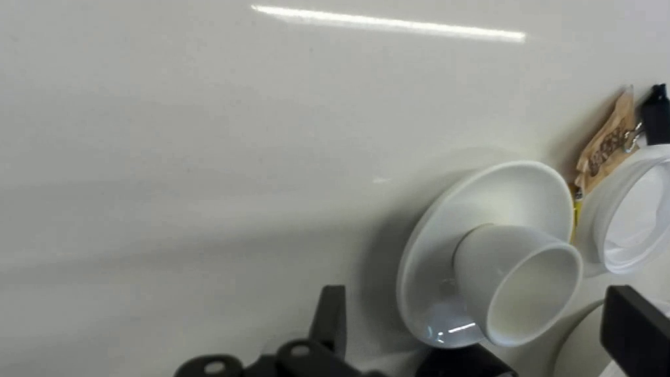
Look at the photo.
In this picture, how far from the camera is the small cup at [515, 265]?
~8.7 in
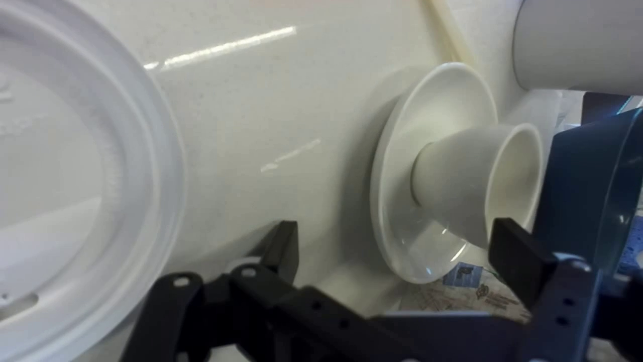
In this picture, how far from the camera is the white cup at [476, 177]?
~6.5 in
